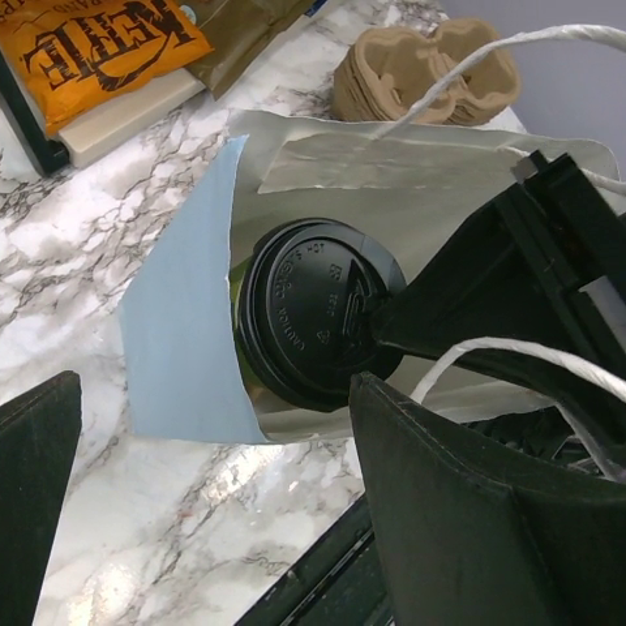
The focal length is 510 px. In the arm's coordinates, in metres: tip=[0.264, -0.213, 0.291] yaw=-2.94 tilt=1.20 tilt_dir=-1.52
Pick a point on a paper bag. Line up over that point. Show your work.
Paper bag: pixel (408, 188)
Where the gripper would land: (104, 440)
Gap right in the picture ≈ 0.125 m
Gap up in the picture ≈ 0.120 m
Picture right, in the arm's axes = (cos(yaw), sin(yaw)) = (cos(-2.94), sin(-2.94)) = (-0.980, -0.200)
Picture up, in the arm's axes = (-sin(yaw), cos(yaw)) = (0.200, -0.980)
Move = gap right × picture right + gap up × picture up = 0.125 × (-0.980, -0.200) + 0.120 × (0.200, -0.980) = (-0.099, -0.143) m
Target = tip + move = (0.264, -0.213) + (-0.099, -0.143) = (0.165, -0.356) m
Distance to move = √((-0.099)² + (-0.143)²) = 0.174 m
Lined up to begin with (within 0.02 m)? 0.174 ≥ 0.02, so no
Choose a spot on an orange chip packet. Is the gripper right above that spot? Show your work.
Orange chip packet: pixel (81, 52)
Where the gripper would land: (104, 440)
Gap right in the picture ≈ -0.048 m
Gap up in the picture ≈ 0.286 m
Picture right, in the arm's axes = (cos(yaw), sin(yaw)) = (cos(-2.94), sin(-2.94)) = (-0.980, -0.200)
Picture up, in the arm's axes = (-sin(yaw), cos(yaw)) = (0.200, -0.980)
Move = gap right × picture right + gap up × picture up = -0.048 × (-0.980, -0.200) + 0.286 × (0.200, -0.980) = (0.104, -0.271) m
Target = tip + move = (0.264, -0.213) + (0.104, -0.271) = (0.368, -0.484) m
Distance to move = √(0.104² + (-0.271)²) = 0.290 m
Lined up (within 0.02 m)? 0.290 ≥ 0.02, so no
